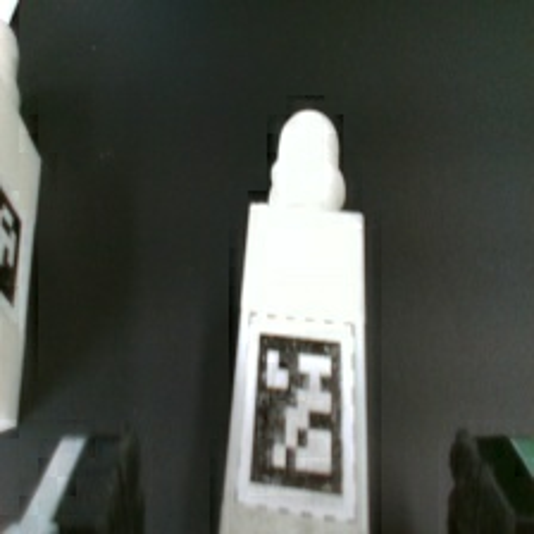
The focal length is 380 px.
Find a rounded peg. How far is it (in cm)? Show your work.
Position in the image: (306, 156)
Edge pixels: (275, 160), (337, 160)
Span in the image = 337 - 275 = 62 px
Physical span: about 2.0 cm
Depth = focal length * physical span / span in the image = 380 * 2.0 / 62 = 12.3 cm
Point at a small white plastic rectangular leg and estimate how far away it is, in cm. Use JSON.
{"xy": [299, 334], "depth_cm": 9.0}
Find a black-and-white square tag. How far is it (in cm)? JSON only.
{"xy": [299, 411], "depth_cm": 8.5}
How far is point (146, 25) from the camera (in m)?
0.173
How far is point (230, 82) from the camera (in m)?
0.160
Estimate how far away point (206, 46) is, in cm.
16.7
